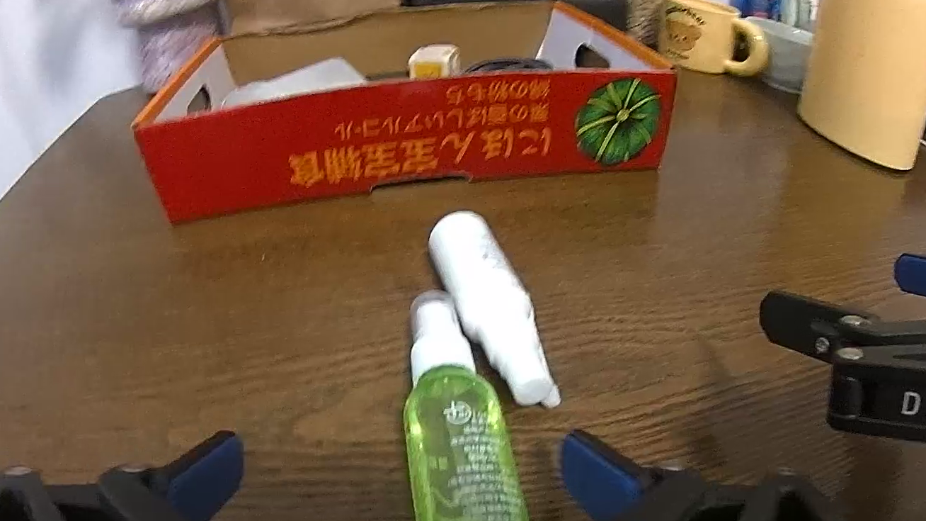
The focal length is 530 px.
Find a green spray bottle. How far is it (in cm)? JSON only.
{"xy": [470, 512], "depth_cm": 12.6}
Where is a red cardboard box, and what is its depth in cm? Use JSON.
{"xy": [568, 118], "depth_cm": 28.5}
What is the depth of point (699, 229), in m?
0.26
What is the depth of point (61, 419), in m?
0.20
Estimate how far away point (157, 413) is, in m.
0.20
